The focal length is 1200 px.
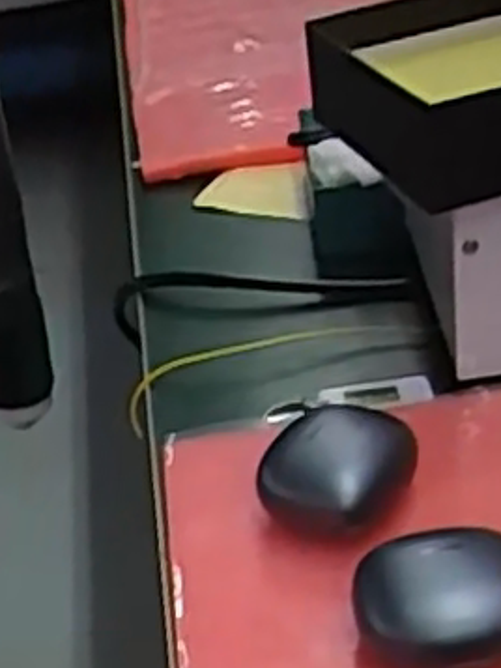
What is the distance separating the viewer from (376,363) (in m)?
0.537

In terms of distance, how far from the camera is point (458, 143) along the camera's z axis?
428 mm

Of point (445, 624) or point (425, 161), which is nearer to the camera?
point (445, 624)

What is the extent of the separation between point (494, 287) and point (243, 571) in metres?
0.152

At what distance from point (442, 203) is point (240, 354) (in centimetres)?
14.5

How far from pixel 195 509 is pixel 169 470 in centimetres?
2.4

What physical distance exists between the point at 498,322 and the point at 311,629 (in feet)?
0.526

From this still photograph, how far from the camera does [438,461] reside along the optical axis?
1.478 feet

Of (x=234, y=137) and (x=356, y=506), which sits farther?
(x=234, y=137)

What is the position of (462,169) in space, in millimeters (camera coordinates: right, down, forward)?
(75, -57, 433)

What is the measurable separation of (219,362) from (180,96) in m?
0.303

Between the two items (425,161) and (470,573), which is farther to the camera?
(425,161)

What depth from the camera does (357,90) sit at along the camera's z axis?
0.445 meters

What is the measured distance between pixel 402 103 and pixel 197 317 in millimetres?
206

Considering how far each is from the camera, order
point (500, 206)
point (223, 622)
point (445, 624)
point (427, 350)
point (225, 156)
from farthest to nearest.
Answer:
point (225, 156) → point (427, 350) → point (500, 206) → point (223, 622) → point (445, 624)

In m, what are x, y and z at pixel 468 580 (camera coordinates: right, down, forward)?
(0.067, 0.075, 0.362)

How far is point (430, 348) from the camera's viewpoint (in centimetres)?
53.9

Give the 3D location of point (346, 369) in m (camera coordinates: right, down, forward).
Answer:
(0.043, 0.016, 0.538)

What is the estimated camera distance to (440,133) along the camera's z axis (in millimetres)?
426

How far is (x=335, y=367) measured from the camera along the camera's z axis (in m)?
0.539

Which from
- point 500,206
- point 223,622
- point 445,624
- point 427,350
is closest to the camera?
point 445,624

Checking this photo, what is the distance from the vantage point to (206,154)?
723 mm

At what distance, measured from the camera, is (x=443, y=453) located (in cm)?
45.5
